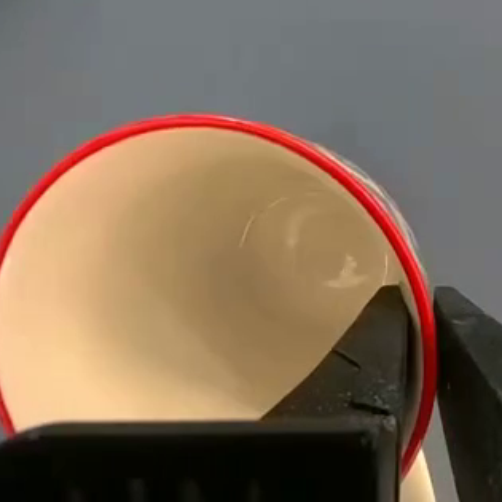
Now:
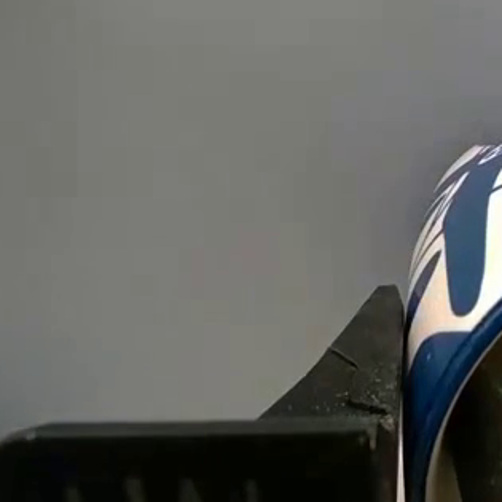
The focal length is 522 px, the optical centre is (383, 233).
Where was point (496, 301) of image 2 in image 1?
moved
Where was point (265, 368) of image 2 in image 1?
out of view
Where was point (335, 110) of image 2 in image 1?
hidden
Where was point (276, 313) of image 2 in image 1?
out of view
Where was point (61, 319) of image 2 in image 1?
out of view
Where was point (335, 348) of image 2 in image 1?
on the gripper
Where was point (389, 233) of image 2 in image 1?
out of view
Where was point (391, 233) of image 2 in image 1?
out of view
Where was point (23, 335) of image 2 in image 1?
out of view
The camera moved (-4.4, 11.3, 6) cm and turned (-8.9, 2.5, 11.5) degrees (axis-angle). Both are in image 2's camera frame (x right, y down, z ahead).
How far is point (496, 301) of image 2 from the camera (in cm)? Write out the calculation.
Same point in image 1: it moved, so can't triangulate
Depth by eye ≈ 6.5 cm
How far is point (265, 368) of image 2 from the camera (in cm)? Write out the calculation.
Same point in image 1: out of view, so can't triangulate
Depth by eye ≈ 19.1 cm
